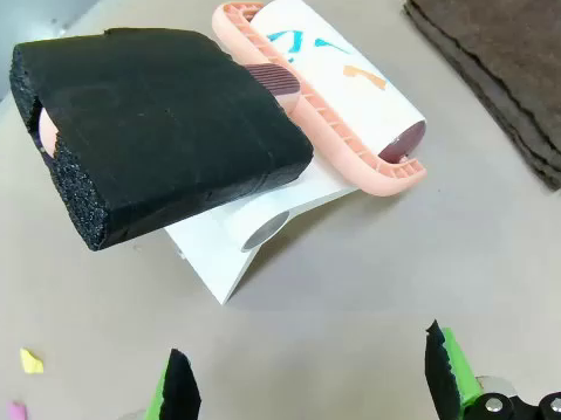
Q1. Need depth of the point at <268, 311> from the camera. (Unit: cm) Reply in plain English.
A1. From where the picture was taken, the point at <268, 311> is about 23.9 cm away.

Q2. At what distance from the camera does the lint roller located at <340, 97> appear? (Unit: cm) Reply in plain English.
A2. In this image, the depth of the lint roller located at <340, 97> is roughly 19.1 cm.

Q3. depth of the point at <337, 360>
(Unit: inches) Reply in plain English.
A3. The point at <337, 360> has a depth from the camera of 9.0 in.

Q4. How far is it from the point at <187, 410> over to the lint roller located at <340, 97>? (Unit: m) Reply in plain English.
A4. The distance separating the point at <187, 410> and the lint roller located at <340, 97> is roughly 0.147 m.

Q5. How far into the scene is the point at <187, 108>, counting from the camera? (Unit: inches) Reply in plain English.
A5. The distance between the lens and the point at <187, 108> is 5.0 in.

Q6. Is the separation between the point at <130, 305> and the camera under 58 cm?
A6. Yep

